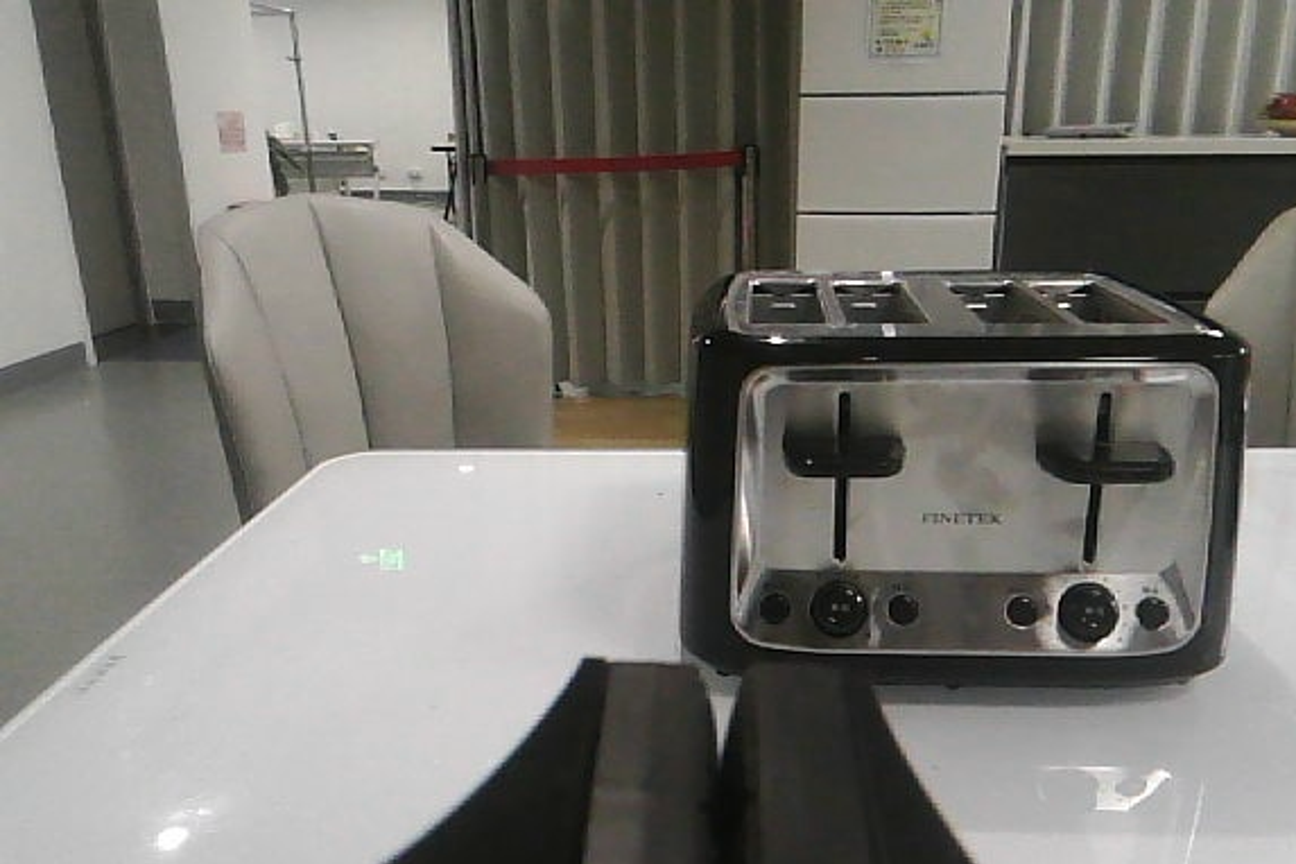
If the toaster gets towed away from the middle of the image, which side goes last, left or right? Left
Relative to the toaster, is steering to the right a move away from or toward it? Toward
